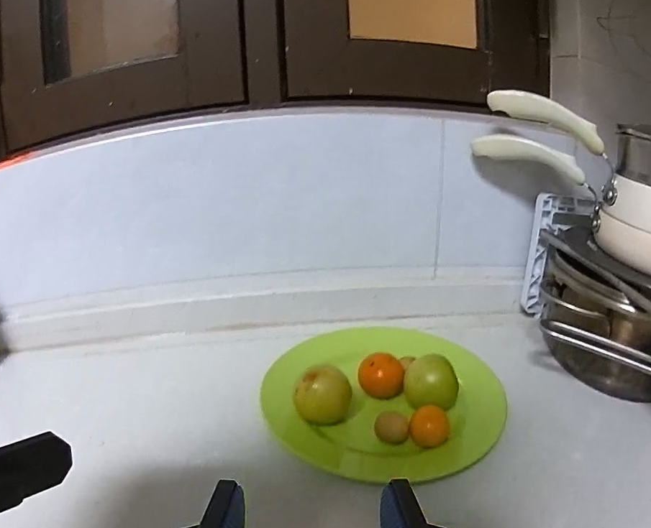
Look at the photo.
Q: Find which of point (x=150, y=164) and point (x=588, y=422) lies farther from the camera.
A: It's point (x=150, y=164).
Q: Distance from camera: which is greater, point (x=390, y=431) or point (x=266, y=199)?
A: Point (x=266, y=199) is further.
Q: How far does the camera sit from point (x=393, y=399)?
A: 37.9 centimetres from the camera.
Q: What's the depth of point (x=62, y=391) in this frame?
A: Point (x=62, y=391) sits about 40.5 centimetres away.
Q: How far does point (x=616, y=393) lie from the point of view of this shot?
A: I'd say 37.6 centimetres.
